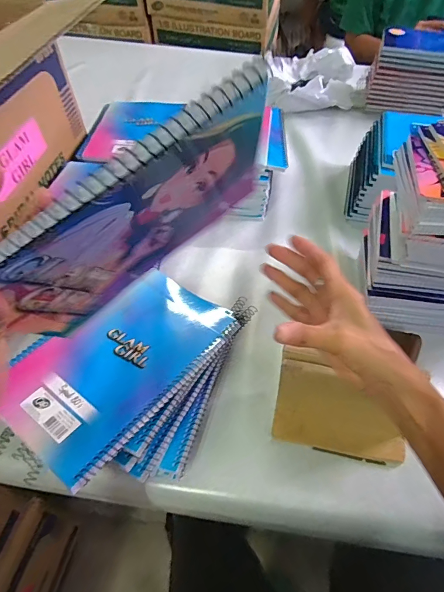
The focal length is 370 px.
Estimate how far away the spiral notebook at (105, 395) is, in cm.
40.3
